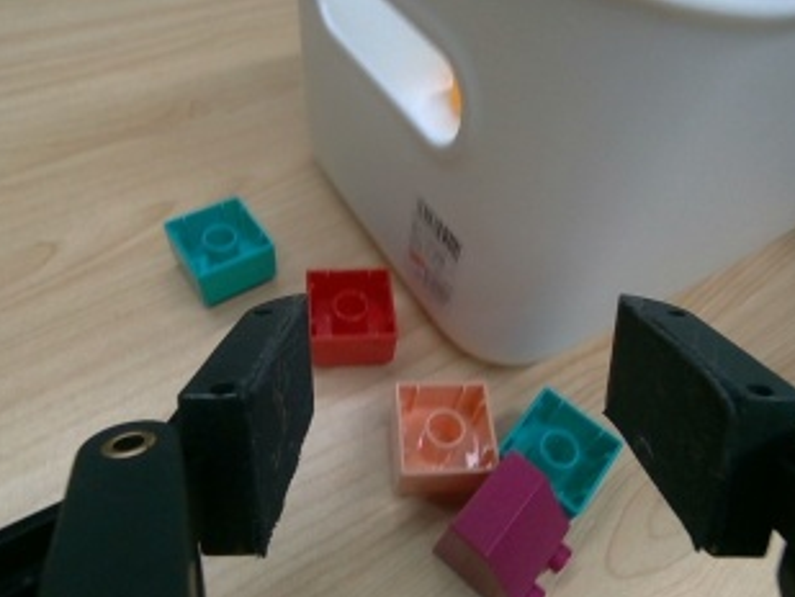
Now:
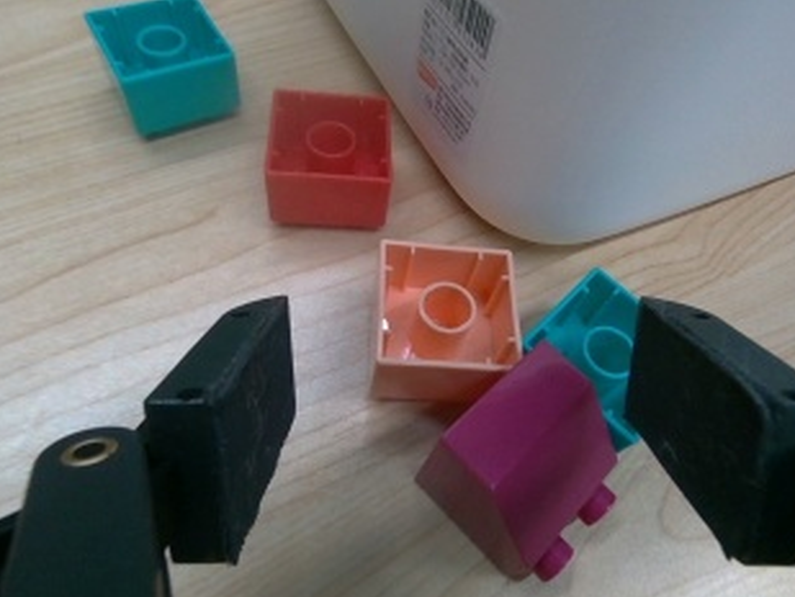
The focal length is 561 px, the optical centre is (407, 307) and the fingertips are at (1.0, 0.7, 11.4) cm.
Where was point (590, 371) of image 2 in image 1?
[546, 467]
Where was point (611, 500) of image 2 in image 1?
[568, 555]
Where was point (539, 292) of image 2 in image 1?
[507, 399]
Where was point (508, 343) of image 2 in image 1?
[488, 450]
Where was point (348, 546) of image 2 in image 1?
out of view
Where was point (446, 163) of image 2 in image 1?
[434, 314]
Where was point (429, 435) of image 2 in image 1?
[438, 518]
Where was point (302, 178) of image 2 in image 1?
[330, 338]
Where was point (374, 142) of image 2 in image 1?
[381, 303]
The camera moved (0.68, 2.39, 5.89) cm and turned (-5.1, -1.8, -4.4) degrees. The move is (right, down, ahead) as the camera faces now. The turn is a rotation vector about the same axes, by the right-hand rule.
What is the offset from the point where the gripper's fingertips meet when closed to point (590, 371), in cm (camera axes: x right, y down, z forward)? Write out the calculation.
In image 1: (546, 467)
Lens distortion: small
Corrected for the turn = (546, 467) rotated by (5.1, 1.8, 4.4) degrees = (551, 426)
Disparity in y = 426 - 371 = 55 px
Pixels from centre = 426 - 307 = 119 px
Depth = (focal length × move down - pixels from centre × move ahead) / disparity = (561 × 2.39 - 119 × 5.89) / 55 = (1340.79 - 700.91) / 55 = 639.88 / 55 = 11.6 cm
Right of the camera = (x - centre x) × depth / focal length = (590 - 407) × 11.6 / 561 = 3.8 cm
Down from the camera = (y - centre y) × depth / focal length = (371 - 307) × 11.6 / 561 = 1.3 cm
Offset = (right, down, depth) - fingertips = (3.8, 1.3, 11.6) - (1.0, 0.7, 11.4) = (2.8, 0.6, 0.2) cm
Between the fingers? maybe
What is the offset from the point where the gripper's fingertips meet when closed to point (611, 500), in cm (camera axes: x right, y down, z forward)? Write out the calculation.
In image 1: (568, 555)
Lens distortion: small
Corrected for the turn = (568, 555) rotated by (5.1, 1.8, 4.4) degrees = (564, 511)
Disparity in x = 564 - 611 = -47 px
Pixels from centre = 564 - 407 = 157 px
Depth = (focal length × move right - pixels from centre × move ahead) / disparity = (561 × 0.68 - 157 × 5.89) / (-47) = (381.48 - 924.73) / (-47) = -543.25 / (-47) = 11.6 cm
Right of the camera = (x - centre x) × depth / focal length = (611 - 407) × 11.6 / 561 = 4.2 cm
Down from the camera = (y - centre y) × depth / focal length = (500 - 307) × 11.6 / 561 = 4.0 cm
Offset = (right, down, depth) - fingertips = (4.2, 4.0, 11.6) - (1.0, 0.7, 11.4) = (3.2, 3.3, 0.2) cm
Between the fingers? no
